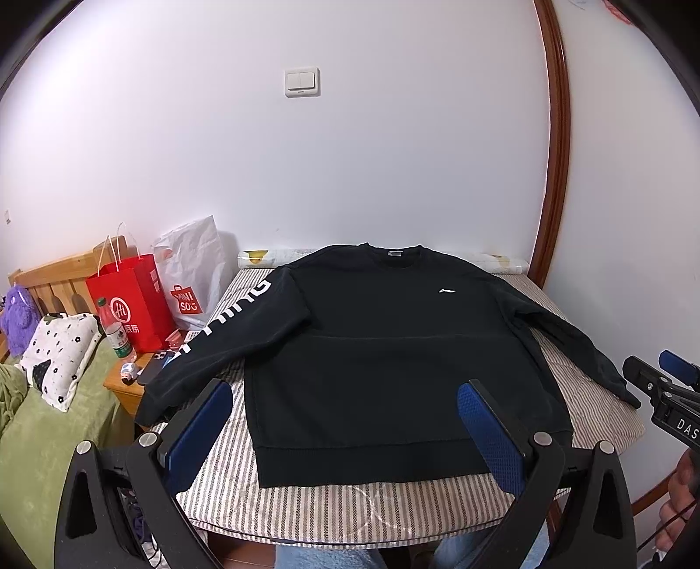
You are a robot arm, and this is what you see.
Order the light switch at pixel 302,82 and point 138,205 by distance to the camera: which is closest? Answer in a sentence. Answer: The light switch at pixel 302,82 is nearer.
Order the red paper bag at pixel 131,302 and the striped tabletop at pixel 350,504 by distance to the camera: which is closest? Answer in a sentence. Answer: The striped tabletop is nearer.
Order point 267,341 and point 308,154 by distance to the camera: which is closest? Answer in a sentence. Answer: Point 267,341 is nearer.
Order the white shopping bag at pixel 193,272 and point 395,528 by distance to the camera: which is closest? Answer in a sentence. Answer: Point 395,528 is nearer.
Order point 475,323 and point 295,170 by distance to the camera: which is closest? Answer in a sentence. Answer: Point 475,323 is nearer.
